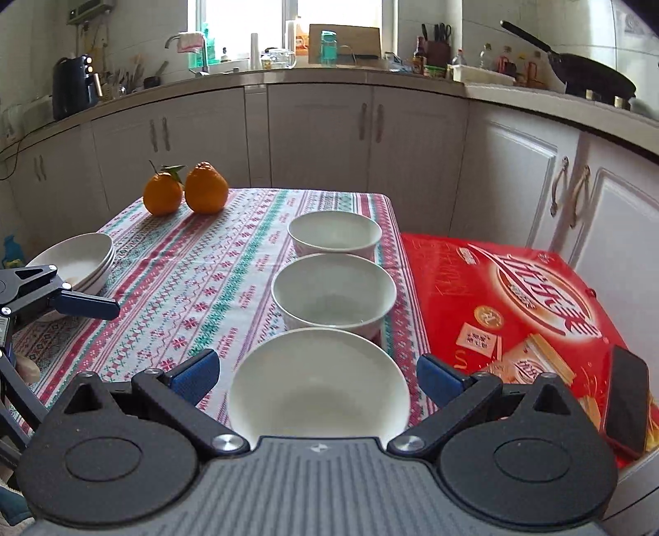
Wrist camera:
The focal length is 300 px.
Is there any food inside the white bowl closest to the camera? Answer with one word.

No

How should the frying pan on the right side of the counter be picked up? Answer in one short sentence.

Grip it by its long black handle and keep it level.

Given the point at x=523, y=167 and the red box at x=507, y=297, return the one farther from the camera.

the point at x=523, y=167

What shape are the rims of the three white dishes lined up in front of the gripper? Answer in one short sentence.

Their rims are round.

